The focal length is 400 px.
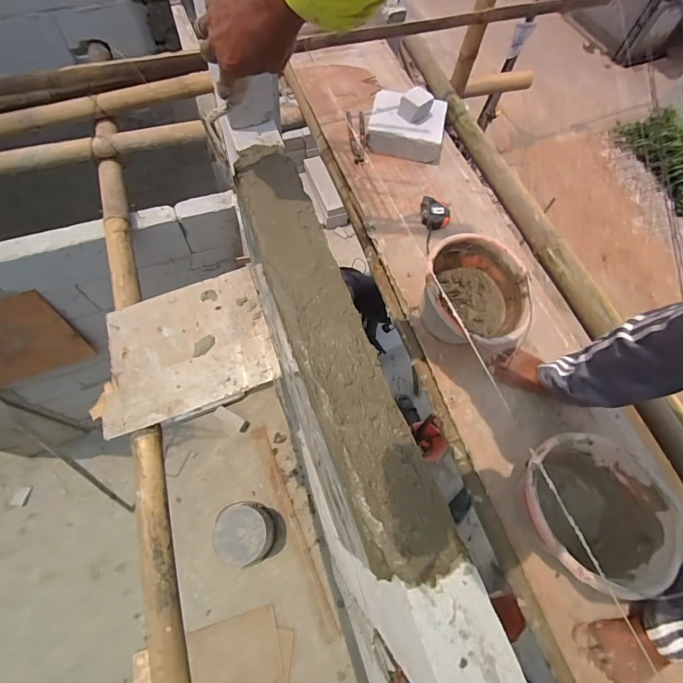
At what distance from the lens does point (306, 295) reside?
50.6cm

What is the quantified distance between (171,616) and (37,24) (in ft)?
6.631

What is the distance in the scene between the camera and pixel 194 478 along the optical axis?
8.495 feet

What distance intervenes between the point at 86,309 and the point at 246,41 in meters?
1.520

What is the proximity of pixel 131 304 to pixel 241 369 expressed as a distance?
1.259 ft

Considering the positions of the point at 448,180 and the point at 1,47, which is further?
the point at 1,47

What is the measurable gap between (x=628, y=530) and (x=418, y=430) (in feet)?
6.714

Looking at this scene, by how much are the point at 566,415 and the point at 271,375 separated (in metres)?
0.688

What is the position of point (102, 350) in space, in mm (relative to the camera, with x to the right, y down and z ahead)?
(-1086, 32, 1806)

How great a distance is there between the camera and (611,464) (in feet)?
2.526

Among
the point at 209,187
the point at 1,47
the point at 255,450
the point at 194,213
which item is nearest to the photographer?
the point at 194,213

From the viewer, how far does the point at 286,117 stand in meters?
1.339

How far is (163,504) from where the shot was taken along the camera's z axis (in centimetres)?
93.2

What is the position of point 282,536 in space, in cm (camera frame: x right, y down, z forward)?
(-37.5, 121.0, 261.1)

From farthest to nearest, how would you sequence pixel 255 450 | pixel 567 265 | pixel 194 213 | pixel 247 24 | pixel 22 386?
pixel 255 450 → pixel 22 386 → pixel 194 213 → pixel 567 265 → pixel 247 24

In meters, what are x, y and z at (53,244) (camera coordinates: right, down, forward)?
(-0.916, -0.315, 1.234)

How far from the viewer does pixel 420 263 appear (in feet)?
3.352

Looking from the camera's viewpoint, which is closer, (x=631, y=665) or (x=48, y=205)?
(x=631, y=665)

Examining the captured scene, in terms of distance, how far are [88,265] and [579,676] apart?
1.666 meters

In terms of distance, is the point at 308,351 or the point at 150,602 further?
the point at 150,602

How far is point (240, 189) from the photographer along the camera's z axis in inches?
22.50

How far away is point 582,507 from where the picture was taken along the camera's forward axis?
85.8 cm

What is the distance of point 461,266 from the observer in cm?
96.0
